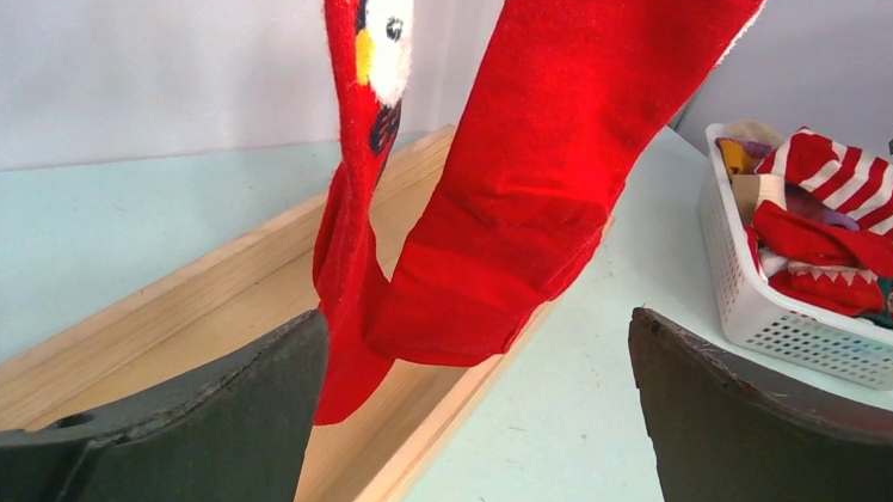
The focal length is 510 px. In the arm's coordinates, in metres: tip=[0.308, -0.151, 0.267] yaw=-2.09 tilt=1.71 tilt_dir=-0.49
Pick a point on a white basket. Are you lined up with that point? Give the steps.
White basket: at (777, 325)
Spot straight below the gripper: below the image
Error right in the image: about 0.335 m
Error up in the image: about 0.219 m
Image right, in the arm's axes = (cos(yaw), sin(yaw)) = (cos(-2.09), sin(-2.09)) = (-0.496, -0.868)
Image up, in the arm's axes = (-sin(yaw), cos(yaw)) = (0.868, -0.496)
Move = error right * image right + error up * image up = 0.335 * (-0.496, -0.868) + 0.219 * (0.868, -0.496) = (0.024, -0.399) m
Goal = tip + move = (0.308, -0.151) + (0.024, -0.399) = (0.332, -0.550) m
Length of the move = sqrt(0.024^2 + (-0.399)^2) = 0.400 m
Lined up (within 0.02 m)? 0.400 >= 0.02, so no
